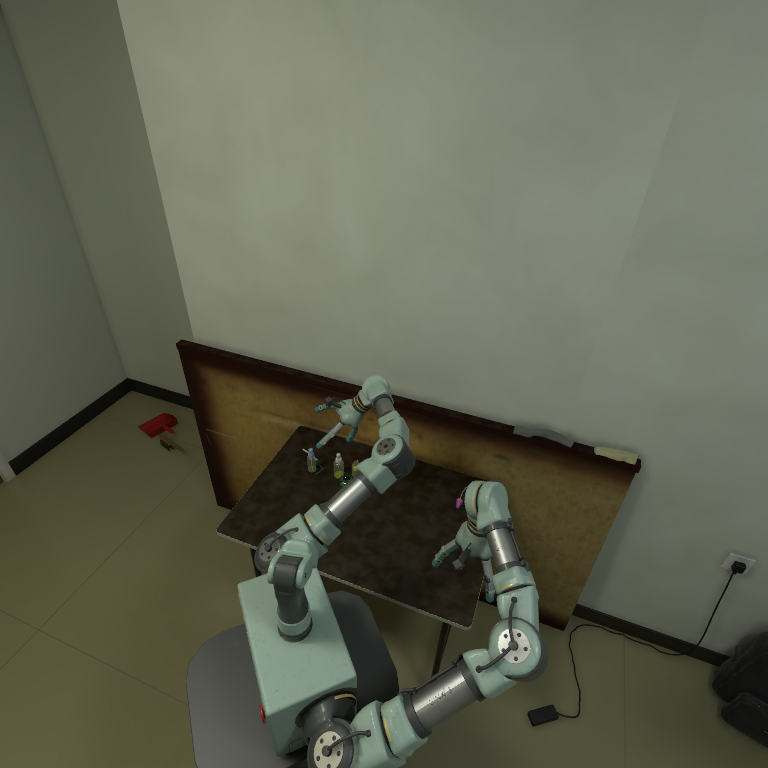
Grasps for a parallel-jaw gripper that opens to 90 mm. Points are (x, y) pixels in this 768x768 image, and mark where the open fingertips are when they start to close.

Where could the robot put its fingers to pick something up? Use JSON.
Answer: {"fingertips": [[262, 577], [312, 583]]}

